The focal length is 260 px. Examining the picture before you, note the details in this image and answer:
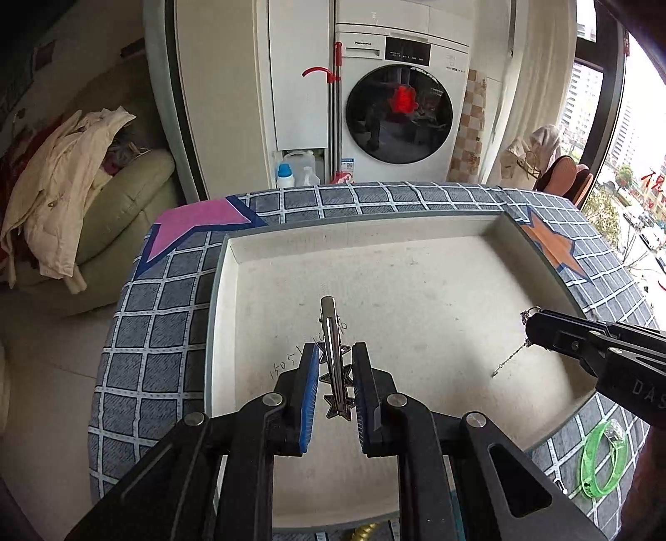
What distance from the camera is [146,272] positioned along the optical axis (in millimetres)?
222

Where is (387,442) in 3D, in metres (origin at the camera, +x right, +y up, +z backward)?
(0.015, -0.048, -0.066)

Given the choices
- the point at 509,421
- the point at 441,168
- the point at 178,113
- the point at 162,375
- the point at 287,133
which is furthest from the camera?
the point at 441,168

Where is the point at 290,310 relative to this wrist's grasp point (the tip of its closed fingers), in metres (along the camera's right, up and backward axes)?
(-0.034, 0.015, -0.063)

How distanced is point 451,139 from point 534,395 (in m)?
1.255

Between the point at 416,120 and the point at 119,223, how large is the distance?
119.7 cm

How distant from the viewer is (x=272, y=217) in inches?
10.79

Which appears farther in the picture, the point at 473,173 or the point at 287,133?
the point at 473,173

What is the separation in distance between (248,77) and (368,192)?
65.8 cm

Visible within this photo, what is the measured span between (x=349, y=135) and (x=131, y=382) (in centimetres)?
114.6

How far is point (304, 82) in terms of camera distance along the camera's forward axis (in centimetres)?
82.5

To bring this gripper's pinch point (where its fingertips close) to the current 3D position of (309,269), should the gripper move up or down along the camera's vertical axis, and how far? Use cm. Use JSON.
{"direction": "up", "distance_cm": 4.8}

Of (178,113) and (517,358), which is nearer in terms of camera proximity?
(517,358)

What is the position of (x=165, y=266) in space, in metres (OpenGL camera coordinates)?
(-0.183, 0.019, -0.230)

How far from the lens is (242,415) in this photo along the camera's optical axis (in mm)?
70

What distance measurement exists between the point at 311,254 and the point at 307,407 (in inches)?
6.54

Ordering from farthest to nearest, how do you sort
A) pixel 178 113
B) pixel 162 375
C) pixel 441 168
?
pixel 441 168, pixel 178 113, pixel 162 375

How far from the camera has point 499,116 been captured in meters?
1.020

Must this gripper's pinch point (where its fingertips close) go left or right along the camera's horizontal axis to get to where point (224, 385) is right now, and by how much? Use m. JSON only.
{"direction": "left", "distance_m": 0.068}

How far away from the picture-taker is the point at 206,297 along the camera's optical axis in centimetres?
20.4

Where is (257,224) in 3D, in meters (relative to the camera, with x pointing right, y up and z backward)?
(-0.086, 0.066, -0.268)

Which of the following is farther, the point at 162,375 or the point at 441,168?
the point at 441,168

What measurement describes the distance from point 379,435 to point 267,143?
0.957 metres

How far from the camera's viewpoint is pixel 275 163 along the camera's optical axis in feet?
3.310

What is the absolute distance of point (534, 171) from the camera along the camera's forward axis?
71.0cm

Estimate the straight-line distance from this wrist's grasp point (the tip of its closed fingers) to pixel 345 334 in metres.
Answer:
0.050

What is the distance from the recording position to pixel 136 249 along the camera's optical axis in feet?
2.002
